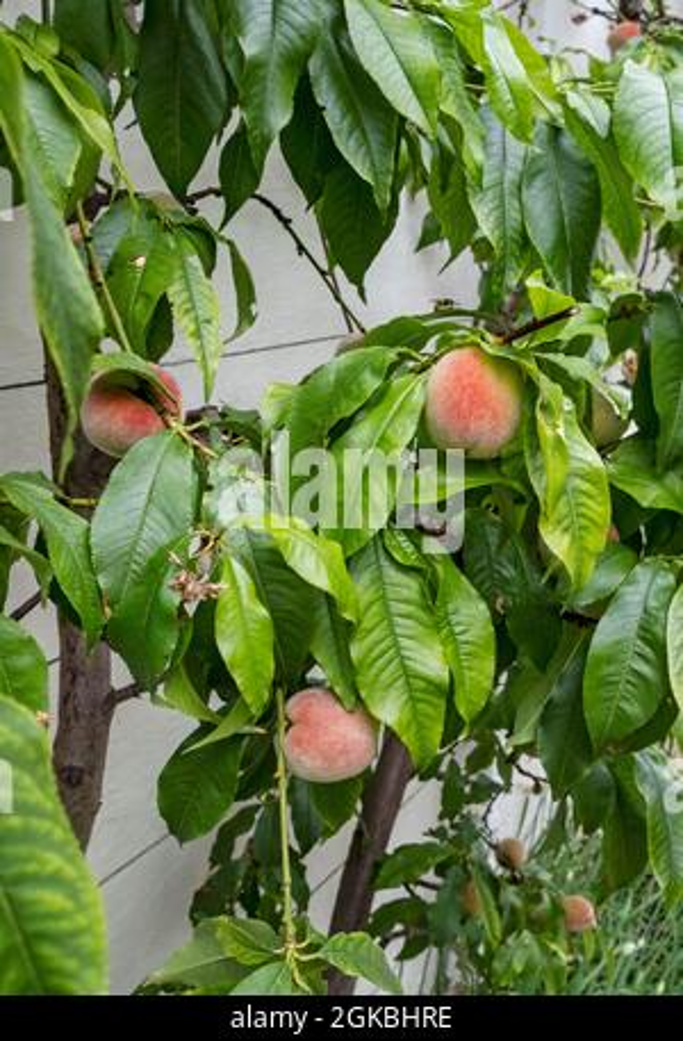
the green leaf @ [399, 652] grip opening - 5 cm
the peach @ [474, 402] est. width - 6 cm
approx. length of the green leaf @ [399, 652] - 13 cm
